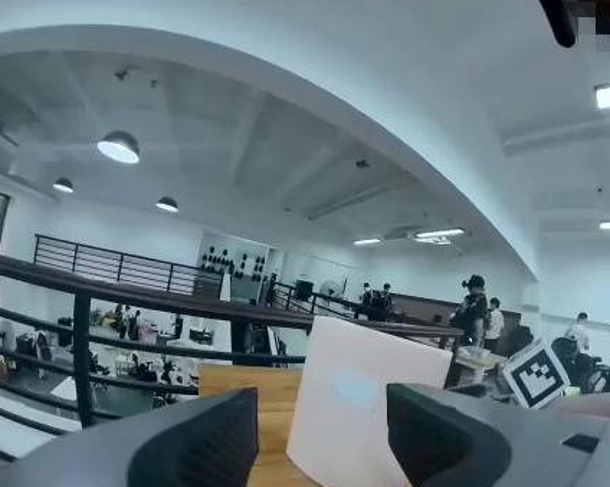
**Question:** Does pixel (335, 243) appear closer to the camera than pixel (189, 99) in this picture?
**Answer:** no

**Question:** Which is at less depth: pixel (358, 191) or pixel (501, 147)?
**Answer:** pixel (501, 147)

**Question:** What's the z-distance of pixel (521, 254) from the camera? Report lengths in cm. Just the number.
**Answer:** 232

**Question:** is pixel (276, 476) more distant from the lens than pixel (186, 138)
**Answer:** no

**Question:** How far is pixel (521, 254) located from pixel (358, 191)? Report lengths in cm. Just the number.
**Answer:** 344

